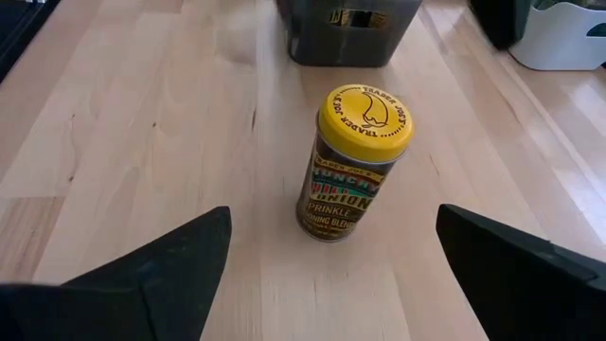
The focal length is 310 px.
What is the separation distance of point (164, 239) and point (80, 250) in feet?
0.547

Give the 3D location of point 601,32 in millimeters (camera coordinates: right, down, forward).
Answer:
(352, -161, 356)

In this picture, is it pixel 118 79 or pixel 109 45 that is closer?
pixel 118 79

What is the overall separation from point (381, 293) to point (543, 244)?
15.1cm

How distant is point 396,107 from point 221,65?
0.229 m

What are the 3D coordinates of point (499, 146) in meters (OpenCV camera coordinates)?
(0.202, -0.025, 0.307)

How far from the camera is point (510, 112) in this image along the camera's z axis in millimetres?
341

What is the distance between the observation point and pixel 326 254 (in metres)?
0.220

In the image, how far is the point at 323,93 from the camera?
321mm

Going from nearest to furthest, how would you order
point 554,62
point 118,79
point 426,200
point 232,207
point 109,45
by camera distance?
point 232,207 < point 426,200 < point 118,79 < point 109,45 < point 554,62

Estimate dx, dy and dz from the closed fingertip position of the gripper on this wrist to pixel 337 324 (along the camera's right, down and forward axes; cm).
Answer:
(1.4, 7.9, 8.5)

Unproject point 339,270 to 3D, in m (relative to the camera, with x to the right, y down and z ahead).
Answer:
(0.028, 0.069, 0.215)

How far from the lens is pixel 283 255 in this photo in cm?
21.6

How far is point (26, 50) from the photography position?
30.3 cm

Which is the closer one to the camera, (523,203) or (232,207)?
(232,207)

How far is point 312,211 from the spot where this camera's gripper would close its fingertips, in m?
0.092

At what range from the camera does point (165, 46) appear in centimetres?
33.3

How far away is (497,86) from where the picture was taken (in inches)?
14.46

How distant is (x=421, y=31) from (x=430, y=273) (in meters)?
0.341

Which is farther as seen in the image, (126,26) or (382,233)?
(126,26)

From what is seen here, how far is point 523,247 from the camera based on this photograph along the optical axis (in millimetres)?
71

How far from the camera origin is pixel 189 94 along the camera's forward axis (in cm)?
29.6

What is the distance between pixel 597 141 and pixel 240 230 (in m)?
0.388

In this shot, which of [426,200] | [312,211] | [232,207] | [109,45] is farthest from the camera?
[109,45]

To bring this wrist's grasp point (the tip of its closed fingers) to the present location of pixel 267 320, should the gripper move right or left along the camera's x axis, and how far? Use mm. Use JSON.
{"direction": "left", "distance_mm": 31}

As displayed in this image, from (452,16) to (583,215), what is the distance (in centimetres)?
33.4

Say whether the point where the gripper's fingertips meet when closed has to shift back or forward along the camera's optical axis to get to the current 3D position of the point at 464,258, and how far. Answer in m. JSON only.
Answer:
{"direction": "back", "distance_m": 0.018}
